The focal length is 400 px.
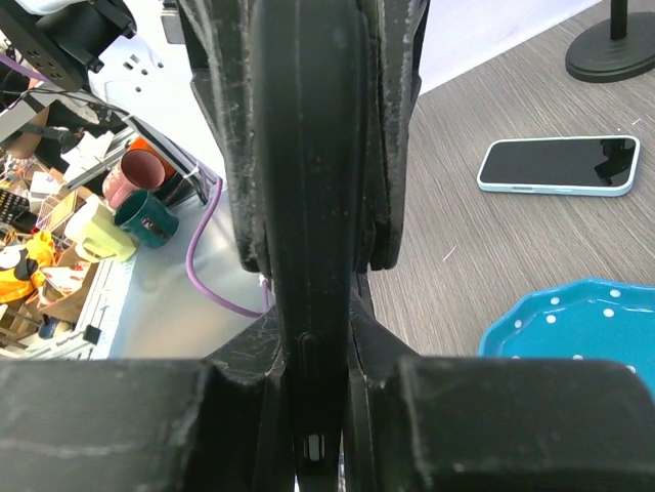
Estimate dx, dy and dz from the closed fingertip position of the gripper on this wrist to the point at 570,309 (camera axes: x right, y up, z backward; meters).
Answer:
(0.211, -0.037, -0.193)

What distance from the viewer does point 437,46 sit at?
66.2 centimetres

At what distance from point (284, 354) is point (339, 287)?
0.022 m

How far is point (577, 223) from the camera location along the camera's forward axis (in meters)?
0.394

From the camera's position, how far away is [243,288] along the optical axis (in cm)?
58.6

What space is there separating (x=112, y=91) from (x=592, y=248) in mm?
476

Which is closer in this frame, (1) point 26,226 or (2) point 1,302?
(2) point 1,302

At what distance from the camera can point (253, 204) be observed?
0.214ft

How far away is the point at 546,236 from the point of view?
0.402m

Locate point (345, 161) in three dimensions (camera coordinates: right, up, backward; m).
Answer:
(0.002, 0.011, -0.052)

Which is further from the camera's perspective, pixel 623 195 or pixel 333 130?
pixel 623 195

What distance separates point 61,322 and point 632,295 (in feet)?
8.029

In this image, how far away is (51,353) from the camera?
26.87 inches

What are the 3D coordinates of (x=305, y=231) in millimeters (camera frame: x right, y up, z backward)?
(-3, 2, -57)

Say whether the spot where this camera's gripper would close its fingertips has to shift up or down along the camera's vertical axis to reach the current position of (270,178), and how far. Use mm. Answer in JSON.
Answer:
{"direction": "up", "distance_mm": 27}

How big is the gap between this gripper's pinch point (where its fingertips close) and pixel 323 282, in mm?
87

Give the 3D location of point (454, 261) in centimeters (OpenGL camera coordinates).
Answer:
(13.8, -1.8, -43.9)

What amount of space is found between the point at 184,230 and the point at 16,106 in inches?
12.72

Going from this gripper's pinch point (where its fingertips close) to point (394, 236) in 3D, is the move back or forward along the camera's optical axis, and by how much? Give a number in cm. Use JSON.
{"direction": "back", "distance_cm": 7.6}

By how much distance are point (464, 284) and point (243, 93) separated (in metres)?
0.396

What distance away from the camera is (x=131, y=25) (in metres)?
0.371

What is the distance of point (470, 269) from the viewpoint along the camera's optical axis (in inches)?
16.71

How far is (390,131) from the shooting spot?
6.5 cm

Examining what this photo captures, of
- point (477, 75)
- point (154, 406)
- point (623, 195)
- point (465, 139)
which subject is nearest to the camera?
point (154, 406)

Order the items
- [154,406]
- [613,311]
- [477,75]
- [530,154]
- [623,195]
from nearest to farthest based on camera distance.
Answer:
1. [154,406]
2. [613,311]
3. [623,195]
4. [530,154]
5. [477,75]

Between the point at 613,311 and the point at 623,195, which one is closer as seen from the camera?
the point at 613,311

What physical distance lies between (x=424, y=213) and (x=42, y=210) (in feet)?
8.664
